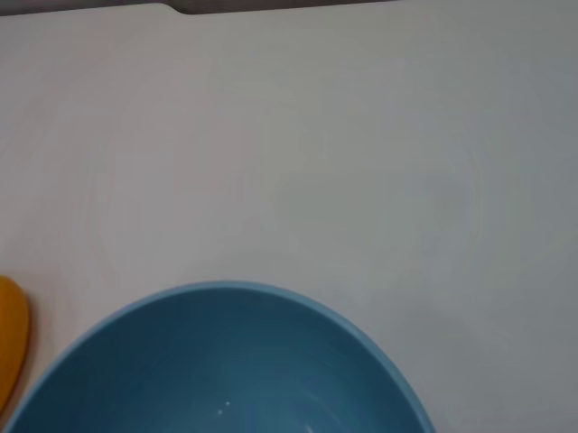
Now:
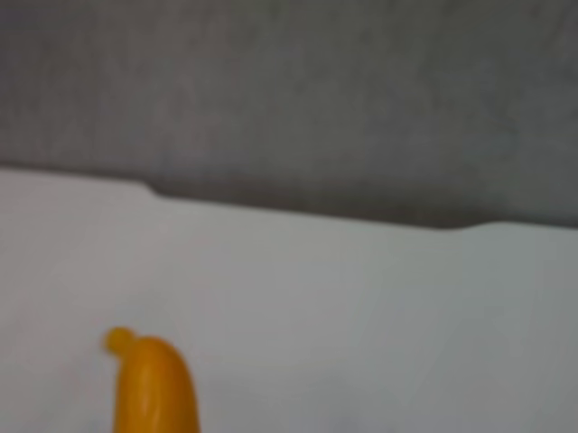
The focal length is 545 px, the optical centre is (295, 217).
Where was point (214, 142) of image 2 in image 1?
out of view
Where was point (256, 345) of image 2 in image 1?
[329, 176]
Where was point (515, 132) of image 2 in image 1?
out of view
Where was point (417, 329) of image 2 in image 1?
[530, 127]
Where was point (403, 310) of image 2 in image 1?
[508, 106]
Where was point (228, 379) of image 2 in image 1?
[304, 217]
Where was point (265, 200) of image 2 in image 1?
out of view
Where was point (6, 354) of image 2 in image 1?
[63, 219]
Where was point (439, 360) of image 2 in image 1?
[563, 162]
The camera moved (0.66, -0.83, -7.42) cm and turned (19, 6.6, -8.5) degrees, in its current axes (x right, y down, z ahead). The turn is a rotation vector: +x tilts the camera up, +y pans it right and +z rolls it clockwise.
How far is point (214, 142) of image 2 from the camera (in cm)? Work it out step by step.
In image 1: out of view, so can't triangulate
Estimated depth ~ 57.4 cm
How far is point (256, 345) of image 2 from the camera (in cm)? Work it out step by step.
In image 1: (329, 176)
Lens distortion: small
Without the rotation = (329, 176) rotated by (-19, -6.6, 8.5) degrees = (258, 360)
Parallax in y = 360 - 345 = 15 px
Pixels from centre = 360 - 217 = 143 px
Depth = (focal length * move down - pixels from centre * move ahead) / parallax = (545 * (-0.83) - 143 * (-7.42)) / 15 = (-452.35 - (-1061.06)) / 15 = 608.71 / 15 = 40.6 cm
